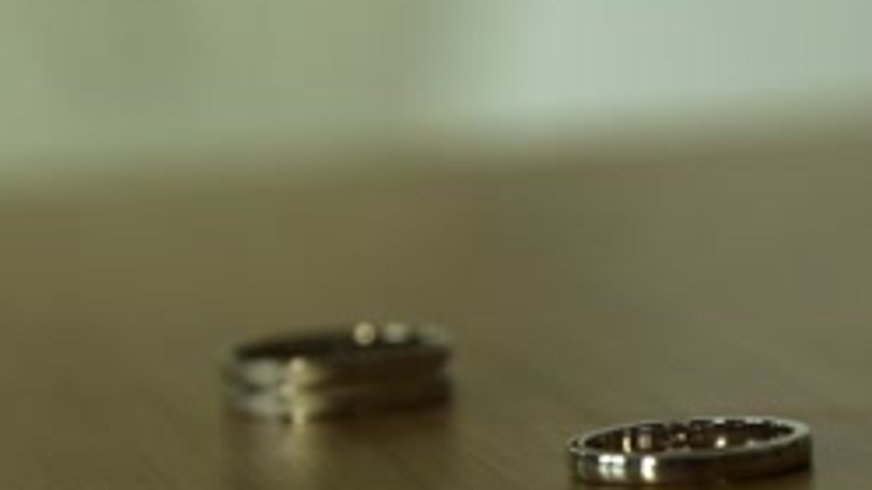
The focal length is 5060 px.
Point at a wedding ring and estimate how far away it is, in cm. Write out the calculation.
Pixel: (691, 453)
Edge pixels: (572, 460), (810, 446)
Apparent size = √((810 - 572)² + (460 - 446)²) = 238 px
Actual size ≈ 2.0 cm
Distance from the camera = focal length · actual size / apparent size = 5060 · 2.0 / 238 = 42.5 cm
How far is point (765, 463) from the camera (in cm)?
42.2
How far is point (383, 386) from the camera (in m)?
0.502
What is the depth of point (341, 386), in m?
0.500
